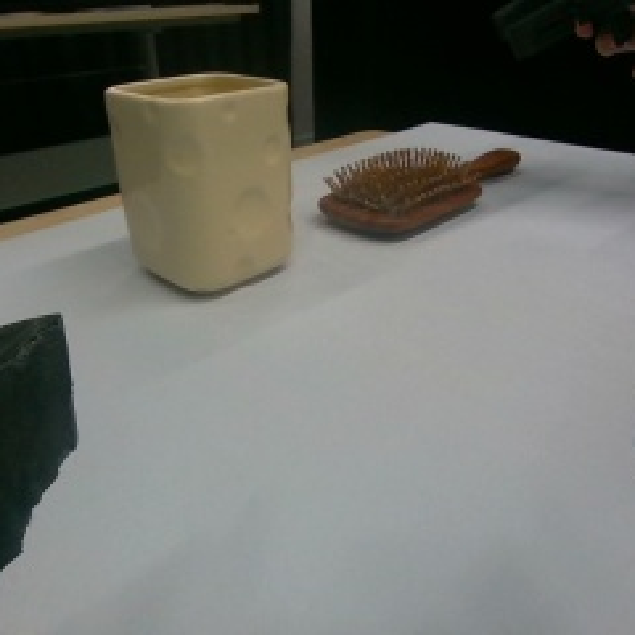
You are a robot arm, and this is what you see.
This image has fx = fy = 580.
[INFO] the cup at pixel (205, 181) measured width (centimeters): 10
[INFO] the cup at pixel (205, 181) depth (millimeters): 299
